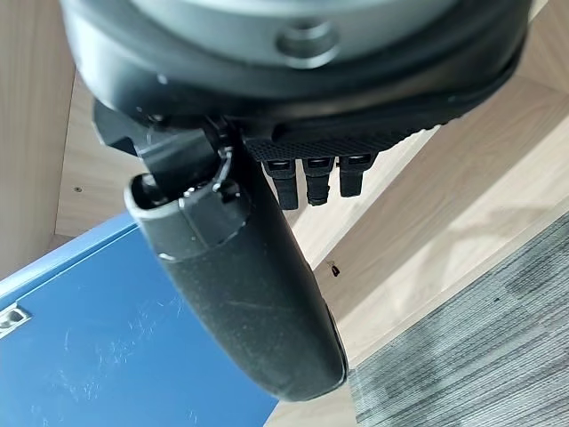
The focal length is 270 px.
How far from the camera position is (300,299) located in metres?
0.081

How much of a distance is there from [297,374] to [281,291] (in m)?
0.037

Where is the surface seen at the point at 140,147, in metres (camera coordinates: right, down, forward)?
(-0.031, -0.016, 0.058)

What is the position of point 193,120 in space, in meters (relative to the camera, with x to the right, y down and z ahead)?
(-0.019, -0.021, 0.056)

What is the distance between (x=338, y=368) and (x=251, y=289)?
0.173 feet

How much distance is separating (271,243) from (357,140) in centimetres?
3.5

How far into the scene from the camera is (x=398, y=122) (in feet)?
0.205

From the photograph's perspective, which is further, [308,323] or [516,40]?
[308,323]

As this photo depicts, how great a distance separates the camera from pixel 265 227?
6.9cm

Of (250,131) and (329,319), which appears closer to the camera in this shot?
(250,131)

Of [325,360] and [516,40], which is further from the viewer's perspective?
[325,360]

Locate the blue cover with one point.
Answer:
(108, 357)

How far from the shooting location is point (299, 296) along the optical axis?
3.17 inches

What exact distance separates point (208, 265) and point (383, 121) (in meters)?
0.054

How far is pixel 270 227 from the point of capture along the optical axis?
7.1 cm

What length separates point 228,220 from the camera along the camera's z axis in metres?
0.061

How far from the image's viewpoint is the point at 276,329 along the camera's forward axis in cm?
8.1

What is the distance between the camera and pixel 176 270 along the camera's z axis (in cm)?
6.9
